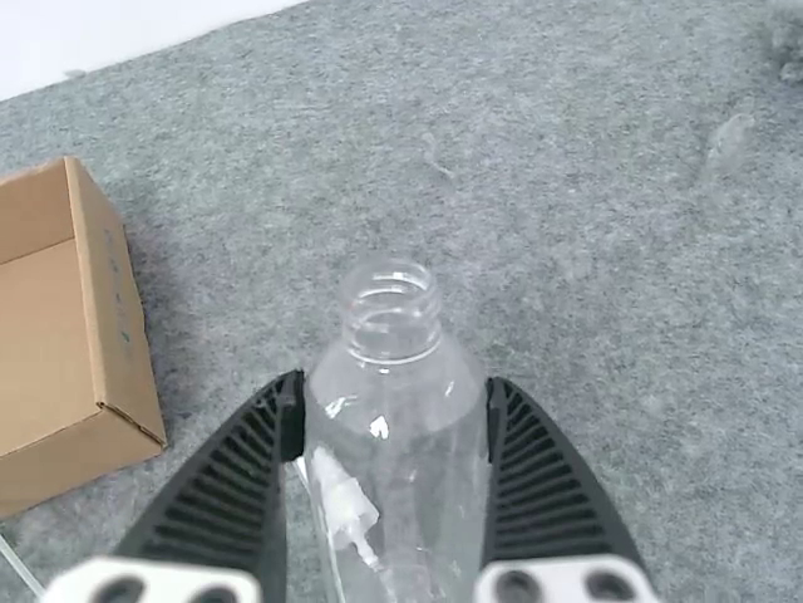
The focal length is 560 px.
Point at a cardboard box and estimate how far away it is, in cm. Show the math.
Location: (79, 405)
Edge pixels: (82, 167), (82, 483)
Size in the image = 483 - 167 = 316 px
Actual size ≈ 17.5 cm
Distance = focal length · actual size / size in the image = 560 · 17.5 / 316 = 31.0 cm
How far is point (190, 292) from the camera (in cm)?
33.9
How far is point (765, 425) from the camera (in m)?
0.278
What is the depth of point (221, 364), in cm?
30.9
